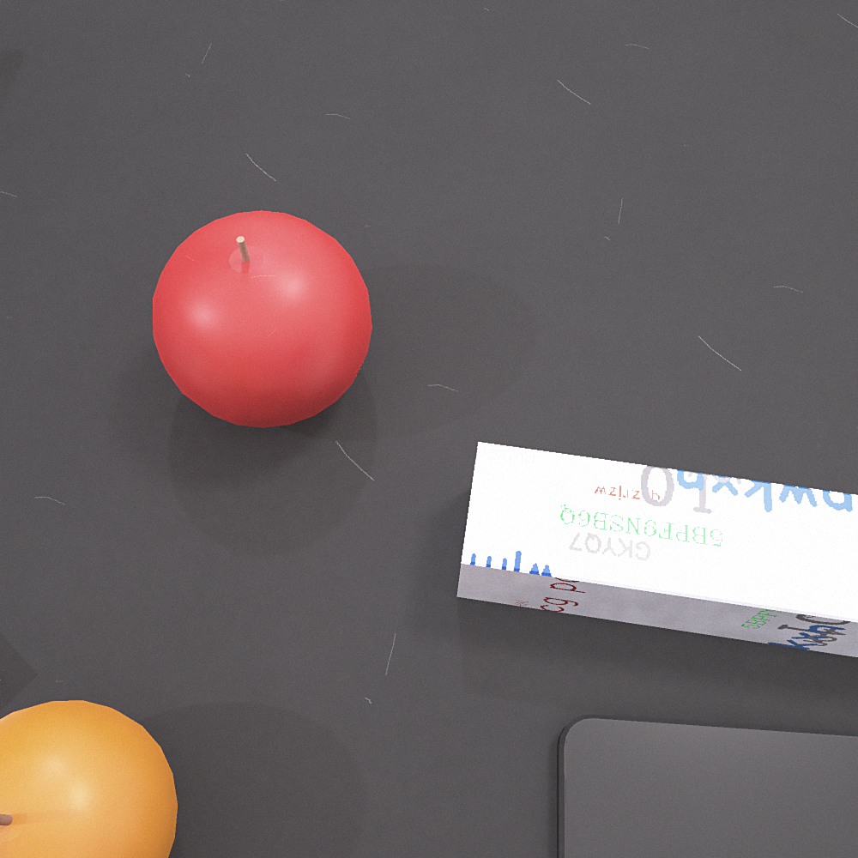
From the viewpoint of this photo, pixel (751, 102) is 41.1 cm away.
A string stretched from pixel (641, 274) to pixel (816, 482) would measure 11.0 cm.
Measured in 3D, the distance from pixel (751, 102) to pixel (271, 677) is 33.8 cm.
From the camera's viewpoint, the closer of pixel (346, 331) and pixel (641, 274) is pixel (346, 331).
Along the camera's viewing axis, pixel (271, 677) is 29.1 cm out.
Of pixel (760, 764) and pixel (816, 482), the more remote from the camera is pixel (816, 482).
